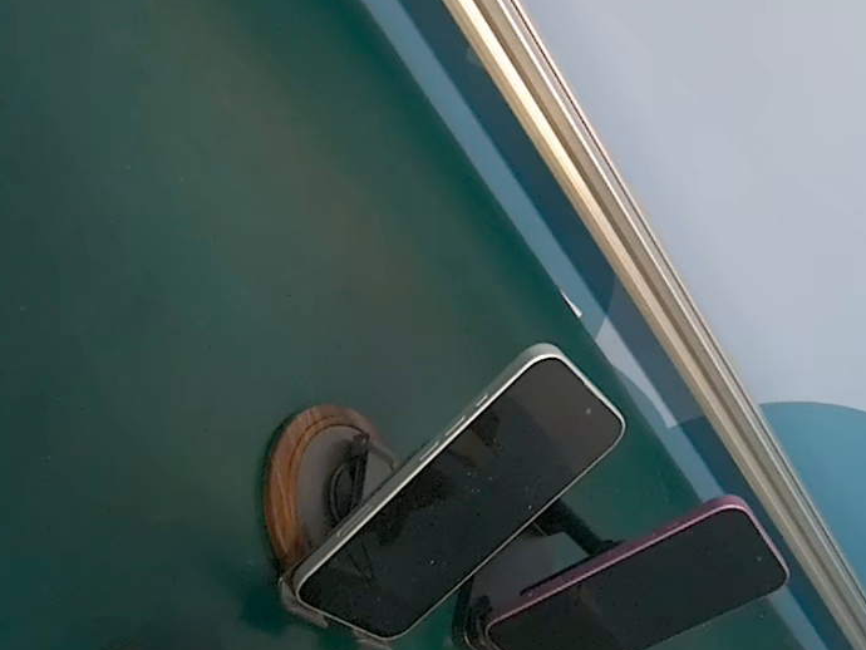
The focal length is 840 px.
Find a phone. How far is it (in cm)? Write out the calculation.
Pixel: (531, 437)
Edges: (325, 624), (589, 381)
Span in pixels = sqrt((589 - 325)^2 + (624 - 381)^2) = 359 px
Physical span ≈ 14.7 cm
Depth = focal length * physical span / span in pixels = 840 * 14.7 / 359 = 34.4 cm
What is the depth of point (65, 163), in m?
0.32
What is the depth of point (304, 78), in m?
0.44
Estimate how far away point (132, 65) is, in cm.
35.7
